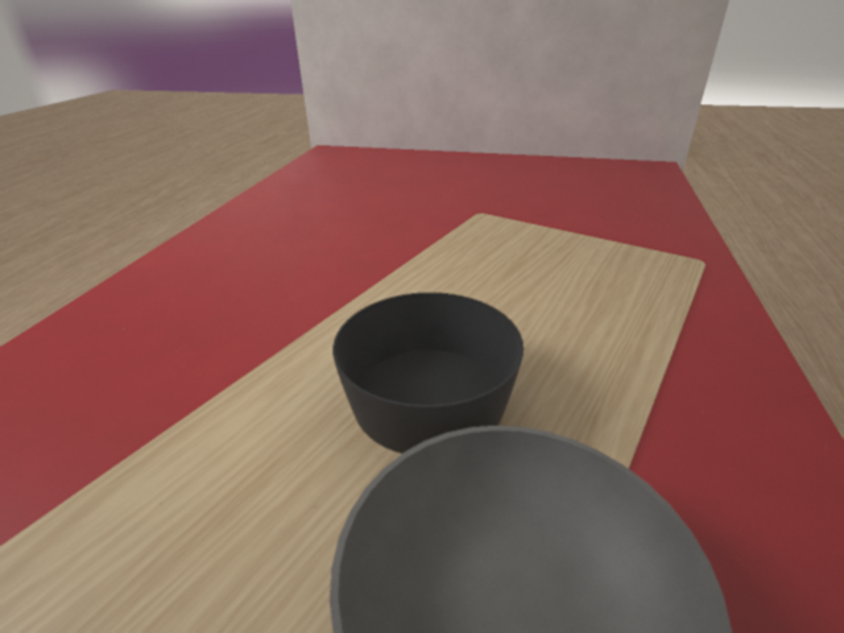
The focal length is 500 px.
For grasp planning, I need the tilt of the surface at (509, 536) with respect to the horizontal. 0°
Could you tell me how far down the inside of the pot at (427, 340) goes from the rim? 42 millimeters
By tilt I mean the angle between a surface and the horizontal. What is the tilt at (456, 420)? 81°
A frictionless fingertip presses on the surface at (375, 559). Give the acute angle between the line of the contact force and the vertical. 50°
